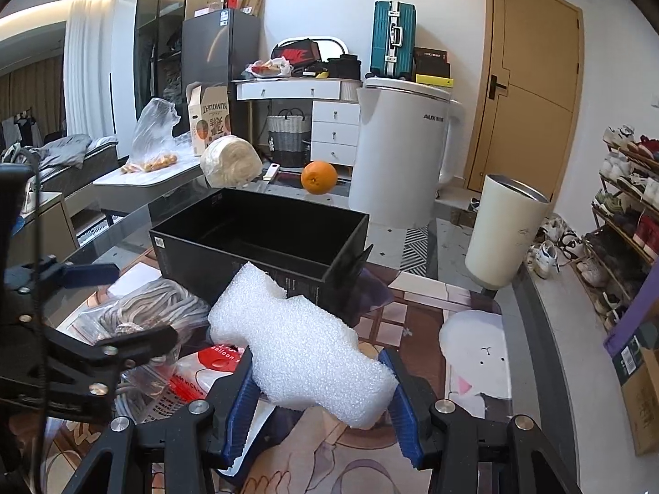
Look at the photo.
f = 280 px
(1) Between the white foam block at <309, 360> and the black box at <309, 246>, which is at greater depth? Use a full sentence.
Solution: Of the white foam block at <309, 360> and the black box at <309, 246>, the one sitting further away is the black box.
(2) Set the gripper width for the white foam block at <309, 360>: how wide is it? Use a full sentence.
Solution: The estimated width of the white foam block at <309, 360> is 1.6 in.
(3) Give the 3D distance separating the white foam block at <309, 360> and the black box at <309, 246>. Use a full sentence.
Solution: distance from the white foam block at <309, 360> to the black box at <309, 246> is roughly 8.7 in
